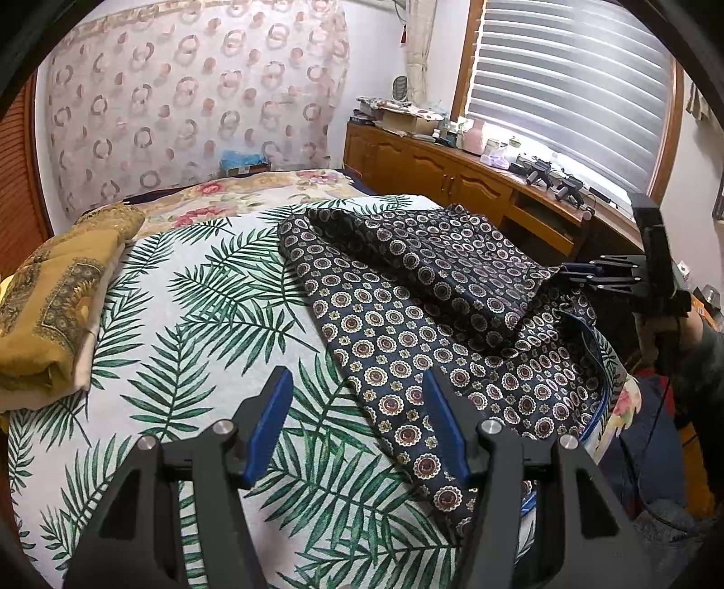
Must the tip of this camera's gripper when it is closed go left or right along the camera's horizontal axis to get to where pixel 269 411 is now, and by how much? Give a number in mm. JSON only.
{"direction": "left", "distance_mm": 31}

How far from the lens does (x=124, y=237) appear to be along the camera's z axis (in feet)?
0.789

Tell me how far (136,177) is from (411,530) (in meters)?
2.168

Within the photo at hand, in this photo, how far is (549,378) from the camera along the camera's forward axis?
191 mm

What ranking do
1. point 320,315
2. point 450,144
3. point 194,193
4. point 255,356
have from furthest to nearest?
1. point 450,144
2. point 194,193
3. point 320,315
4. point 255,356

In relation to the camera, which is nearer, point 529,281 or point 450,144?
point 529,281

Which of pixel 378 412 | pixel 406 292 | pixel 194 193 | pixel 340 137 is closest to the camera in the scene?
pixel 378 412

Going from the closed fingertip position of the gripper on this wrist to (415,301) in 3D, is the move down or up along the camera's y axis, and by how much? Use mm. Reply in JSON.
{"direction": "up", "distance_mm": 35}

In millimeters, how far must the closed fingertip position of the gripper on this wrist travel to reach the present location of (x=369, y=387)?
59

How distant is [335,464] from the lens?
148mm

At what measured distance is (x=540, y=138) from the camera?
1230mm

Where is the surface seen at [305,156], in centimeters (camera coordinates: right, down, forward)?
(-42.1, -112.8, 194.7)

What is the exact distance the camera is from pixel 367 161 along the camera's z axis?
194.8 centimetres

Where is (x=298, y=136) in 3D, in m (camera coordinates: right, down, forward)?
(-0.458, -1.245, 1.810)

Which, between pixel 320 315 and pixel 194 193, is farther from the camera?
pixel 194 193

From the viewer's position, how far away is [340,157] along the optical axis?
2.155m

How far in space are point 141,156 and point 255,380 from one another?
2.004 m

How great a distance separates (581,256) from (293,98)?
2.000 m

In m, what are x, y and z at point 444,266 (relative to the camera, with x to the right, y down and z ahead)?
(0.081, -0.033, 0.257)

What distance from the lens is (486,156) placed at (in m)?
1.264

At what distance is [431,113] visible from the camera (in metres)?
1.565

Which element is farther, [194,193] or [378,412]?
[194,193]

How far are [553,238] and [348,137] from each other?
1.761 meters

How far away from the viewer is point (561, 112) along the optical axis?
1.026 metres

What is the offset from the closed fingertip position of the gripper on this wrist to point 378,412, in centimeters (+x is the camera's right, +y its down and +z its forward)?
(1.3, 3.8, 4.1)

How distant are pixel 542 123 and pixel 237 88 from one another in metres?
1.987

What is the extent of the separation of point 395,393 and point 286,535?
118 mm
